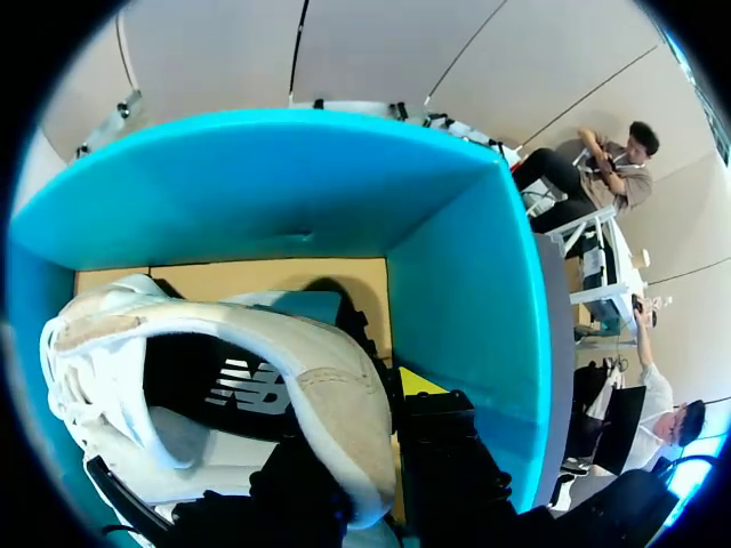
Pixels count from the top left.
Judging by eye, the surface at (337, 212) is 114 mm from the camera.
Judging by eye, the surface at (454, 233) is 109 mm from the camera.
Judging by eye, the surface at (541, 386) is 64 mm from the camera.
Judging by eye, the surface at (467, 419) is 74 mm from the camera.
Judging by eye, the surface at (351, 129) is 62 mm from the camera.
Judging by eye, the surface at (559, 402) is 259 mm from the camera.
From where the picture was taken, the surface at (478, 254) is about 95 mm away.
